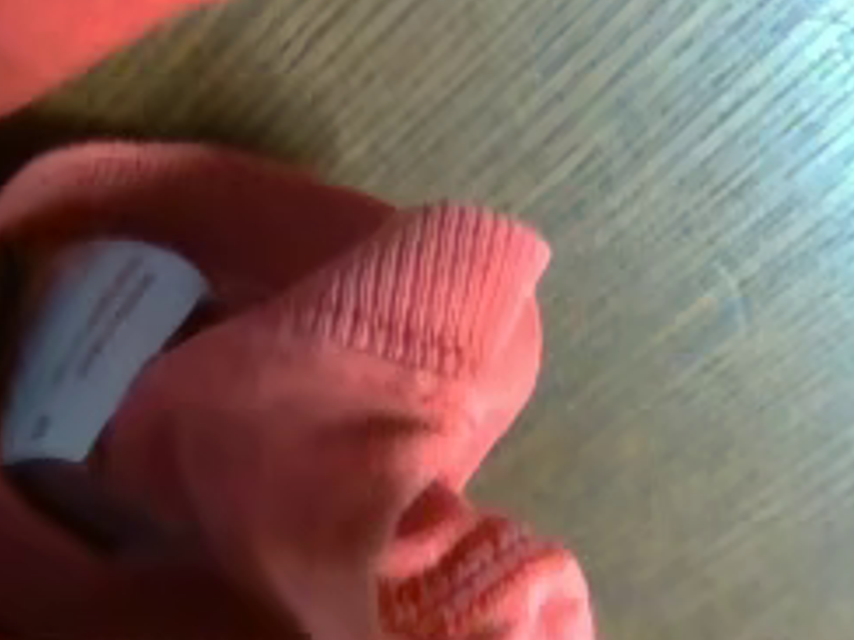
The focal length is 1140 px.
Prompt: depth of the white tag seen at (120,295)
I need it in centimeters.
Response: ~13 cm

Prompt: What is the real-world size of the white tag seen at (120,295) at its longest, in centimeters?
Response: ~3 cm

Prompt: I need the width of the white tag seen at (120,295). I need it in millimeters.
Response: ~14 mm

